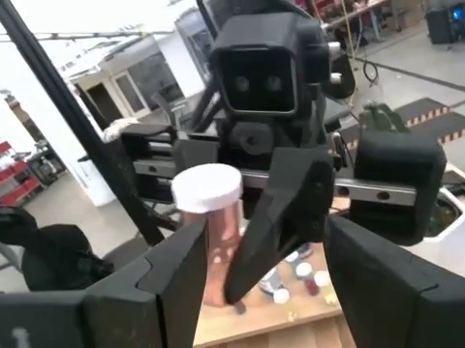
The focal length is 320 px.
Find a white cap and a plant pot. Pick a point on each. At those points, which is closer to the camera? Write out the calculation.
White cap: pixel (206, 187), depth ≈ 11.9 cm
Plant pot: pixel (443, 249), depth ≈ 47.7 cm
Depths: 11.9 < 47.7
Closer to the camera: white cap
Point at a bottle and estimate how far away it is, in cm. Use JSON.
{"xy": [305, 269], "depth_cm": 56.8}
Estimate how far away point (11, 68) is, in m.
3.590
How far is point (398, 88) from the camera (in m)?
3.748
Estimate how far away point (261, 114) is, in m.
0.186
